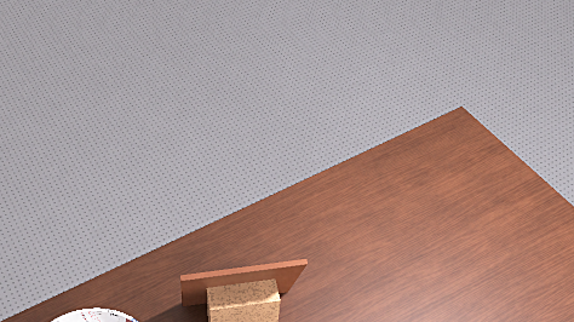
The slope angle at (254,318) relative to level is 90 deg.
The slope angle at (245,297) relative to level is 0 deg.
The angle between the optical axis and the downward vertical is 42 deg.
